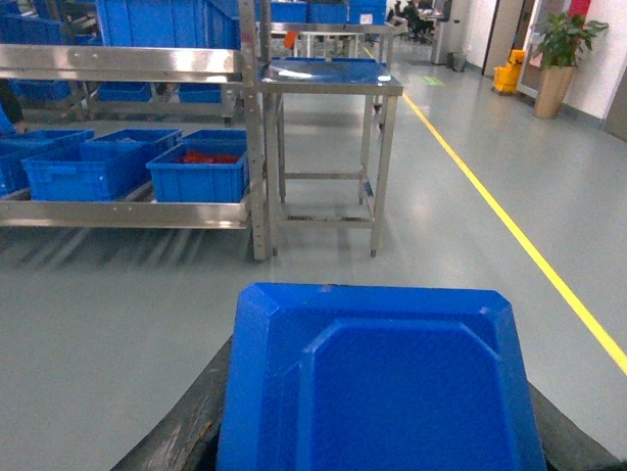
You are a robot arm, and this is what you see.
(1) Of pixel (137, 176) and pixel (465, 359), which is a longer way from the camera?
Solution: Pixel (137, 176)
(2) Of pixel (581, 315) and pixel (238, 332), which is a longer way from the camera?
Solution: Pixel (581, 315)
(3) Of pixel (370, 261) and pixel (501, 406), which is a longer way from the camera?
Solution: Pixel (370, 261)
